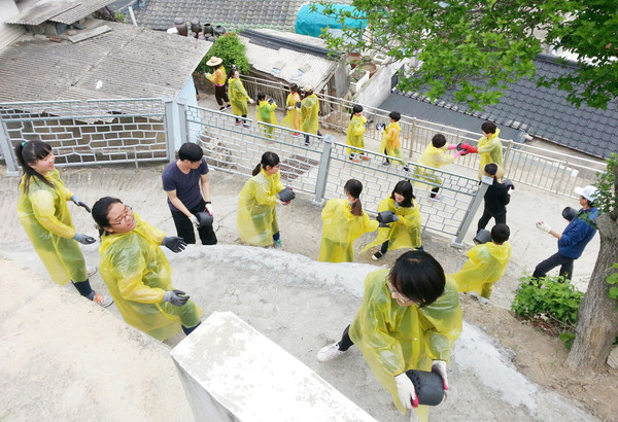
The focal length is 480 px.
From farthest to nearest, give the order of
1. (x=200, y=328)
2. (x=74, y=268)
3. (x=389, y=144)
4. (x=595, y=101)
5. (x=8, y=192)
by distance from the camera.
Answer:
(x=389, y=144) > (x=8, y=192) > (x=74, y=268) > (x=595, y=101) > (x=200, y=328)

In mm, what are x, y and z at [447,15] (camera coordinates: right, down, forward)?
(1162, -1638, 3996)

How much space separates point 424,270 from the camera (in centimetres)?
248

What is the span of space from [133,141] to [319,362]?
5665mm

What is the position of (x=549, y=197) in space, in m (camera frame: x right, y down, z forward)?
(4.58, -0.26, 9.07)

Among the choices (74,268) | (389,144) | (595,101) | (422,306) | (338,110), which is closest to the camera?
(422,306)

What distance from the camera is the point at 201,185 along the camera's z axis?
5117mm

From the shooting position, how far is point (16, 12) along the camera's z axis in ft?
27.5

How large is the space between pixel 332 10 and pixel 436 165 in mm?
3196

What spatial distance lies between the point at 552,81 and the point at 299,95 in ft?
22.9

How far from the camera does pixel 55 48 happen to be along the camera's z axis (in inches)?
326

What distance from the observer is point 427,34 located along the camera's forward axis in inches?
164

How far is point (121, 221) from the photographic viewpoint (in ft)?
10.4

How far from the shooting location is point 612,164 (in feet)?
12.3

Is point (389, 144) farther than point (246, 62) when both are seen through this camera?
No

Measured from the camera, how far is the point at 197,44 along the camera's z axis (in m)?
9.04

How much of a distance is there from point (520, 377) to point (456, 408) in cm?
60

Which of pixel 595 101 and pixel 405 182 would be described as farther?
pixel 405 182

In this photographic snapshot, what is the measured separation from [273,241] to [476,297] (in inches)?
96.1

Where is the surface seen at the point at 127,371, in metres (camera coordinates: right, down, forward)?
(-1.04, 0.92, 2.72)

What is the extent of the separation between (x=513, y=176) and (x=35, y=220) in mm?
8666

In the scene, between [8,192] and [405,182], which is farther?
[8,192]

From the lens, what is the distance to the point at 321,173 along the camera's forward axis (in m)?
6.41
